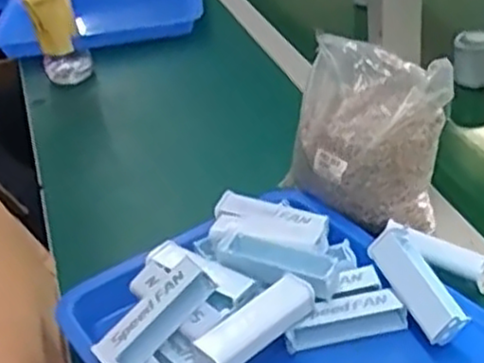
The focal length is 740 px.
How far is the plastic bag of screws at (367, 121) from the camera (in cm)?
70.5
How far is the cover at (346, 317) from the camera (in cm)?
60.4
